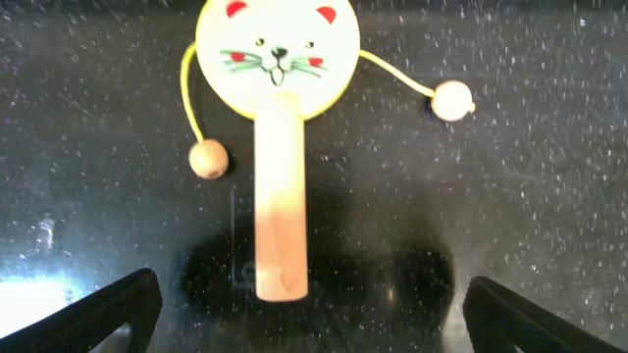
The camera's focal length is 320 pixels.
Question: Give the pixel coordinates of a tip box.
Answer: tip box not visible

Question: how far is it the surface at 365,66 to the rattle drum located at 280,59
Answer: approx. 30 mm

